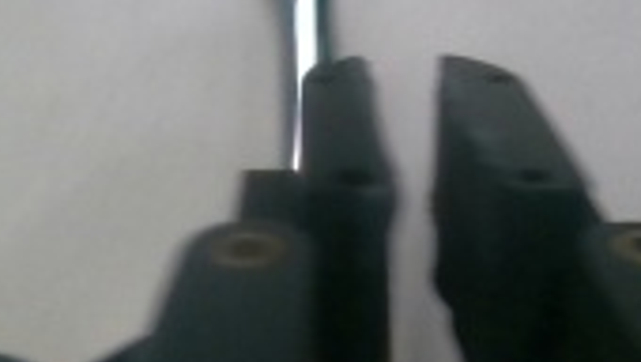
The distance from the camera to the spot at pixel (552,341) comes out to 8.5 cm.
From the lens, the spot at pixel (582,122) is about 13.1 cm away.
Given the spot at pixel (194,326) and the spot at pixel (77,35), the farther one from the lens is the spot at pixel (77,35).
In the depth comparison of the spot at pixel (277,288) and the spot at pixel (111,122), the closer one is the spot at pixel (277,288).
The camera sees the spot at pixel (50,322) at a depth of 11.8 cm.
The actual distance between the spot at pixel (582,122) and the spot at pixel (194,326) is close to 8.4 cm.
